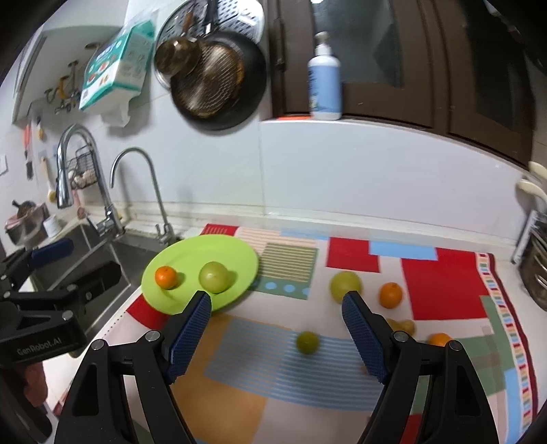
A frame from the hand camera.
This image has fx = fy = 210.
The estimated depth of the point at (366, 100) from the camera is 13.7 inches.
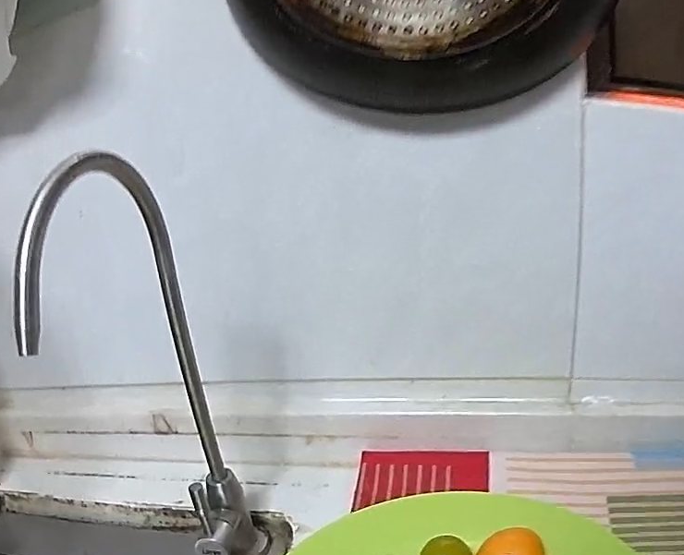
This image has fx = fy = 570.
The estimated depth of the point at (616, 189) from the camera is 12.4 inches.
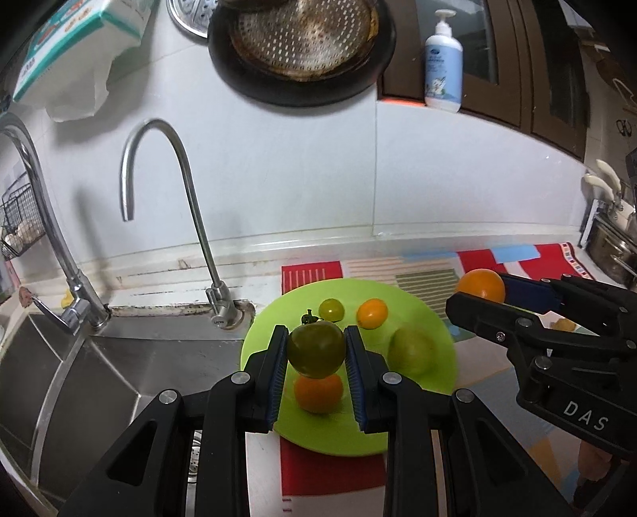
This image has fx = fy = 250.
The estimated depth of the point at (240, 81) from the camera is 8.4 inches.
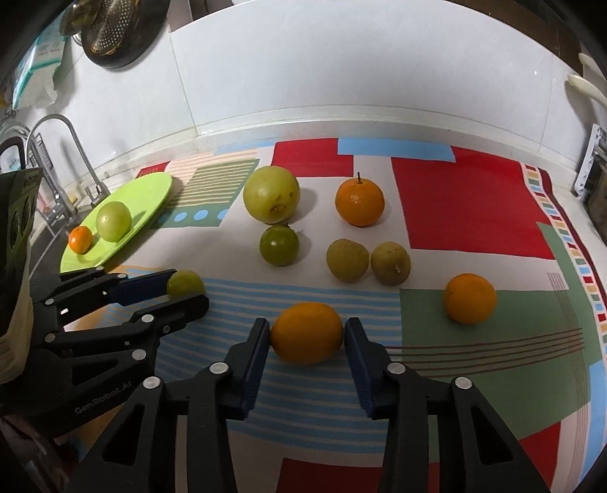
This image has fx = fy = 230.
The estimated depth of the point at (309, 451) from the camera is 3.5 inches.
